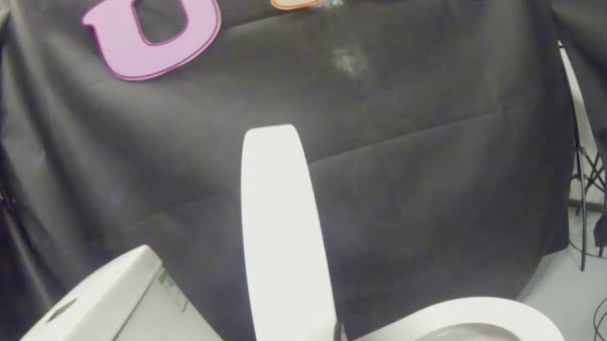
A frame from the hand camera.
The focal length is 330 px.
**Question:** Depth to the point at (90,216), please. Answer in m.
**Answer:** 0.637 m

**Question:** Tell me the distance between the point at (90,216) and the point at (188,73). Answer in m.
**Answer:** 0.416 m

**Question:** Camera-to-point at (188,73) range, in m?
**Answer:** 0.660 m

**Question:** The point at (592,259) or the point at (441,122), farther from camera?
**Answer:** The point at (592,259)

**Question:** Quick check: how far is the point at (441,122) from the point at (379,72), in m?
**Answer:** 0.196 m

